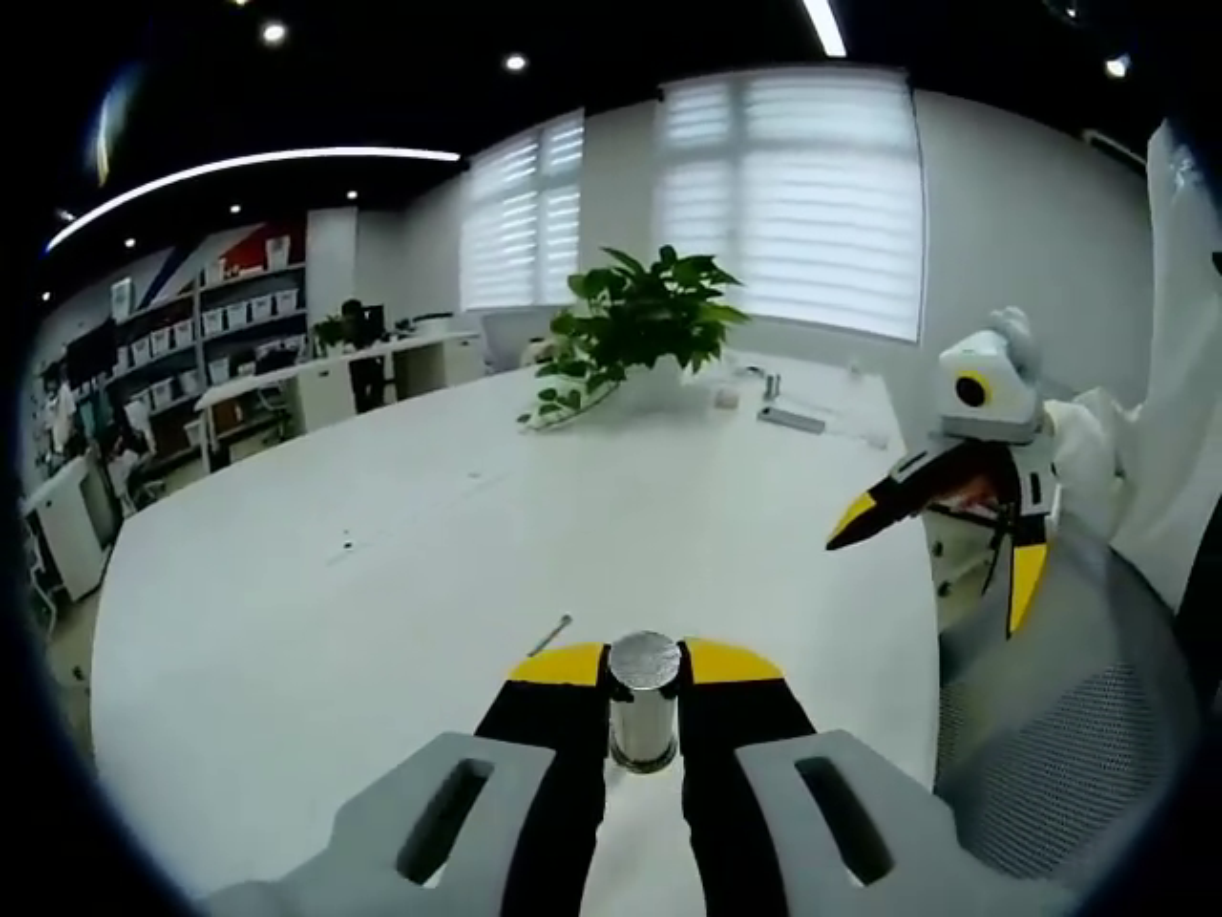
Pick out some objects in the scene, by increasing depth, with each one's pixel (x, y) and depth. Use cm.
green potted plant: [638, 323], 76.1 cm
white window blind: [804, 186], 181.9 cm
white desk: [323, 383], 204.3 cm
green potted plant: [331, 333], 233.0 cm
white window blind: [520, 224], 301.0 cm

